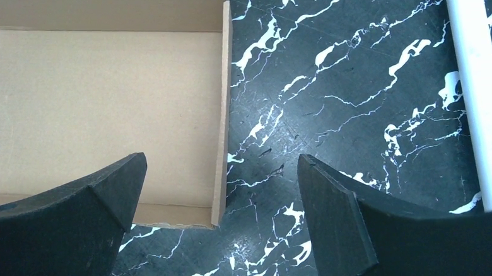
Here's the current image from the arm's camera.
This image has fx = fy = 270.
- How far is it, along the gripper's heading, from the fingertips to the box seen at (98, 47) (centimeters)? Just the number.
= 17.0
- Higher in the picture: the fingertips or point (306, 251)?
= the fingertips
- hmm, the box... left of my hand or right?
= left
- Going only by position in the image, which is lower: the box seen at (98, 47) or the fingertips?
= the fingertips
